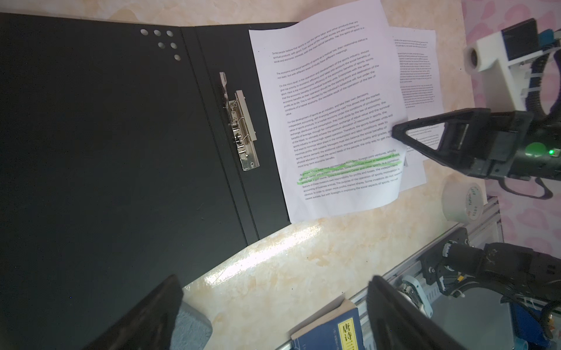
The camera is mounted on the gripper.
Measured against the yellow label, the metal clip falls to the left in the image.
Sliding the yellow label over to the metal clip would move it in the image in this vertical direction: up.
